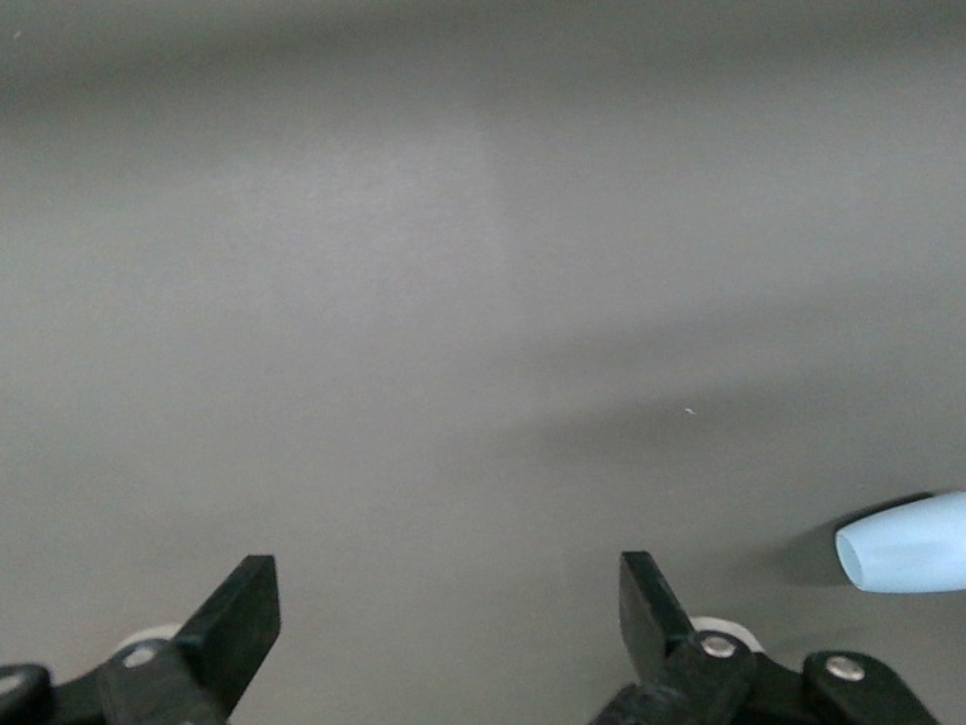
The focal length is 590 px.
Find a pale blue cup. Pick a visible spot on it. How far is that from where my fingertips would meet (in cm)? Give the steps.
Where the fingertips would meet: at (451, 590), depth ≈ 16.4 cm
Pale blue cup: at (907, 550), depth ≈ 49.3 cm
Forward = object depth - fingertip depth = 49.3 - 16.4 = 32.9 cm
Right of the fingertips ≈ 36.7 cm
Down from the fingertips ≈ 9.2 cm
Straight-line distance = √(forward² + right² + down²) = √(32.9² + 36.7² + 9.2²) = 50.1 cm
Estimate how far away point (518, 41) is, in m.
0.459
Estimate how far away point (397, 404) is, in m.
0.516
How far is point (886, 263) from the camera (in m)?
0.492
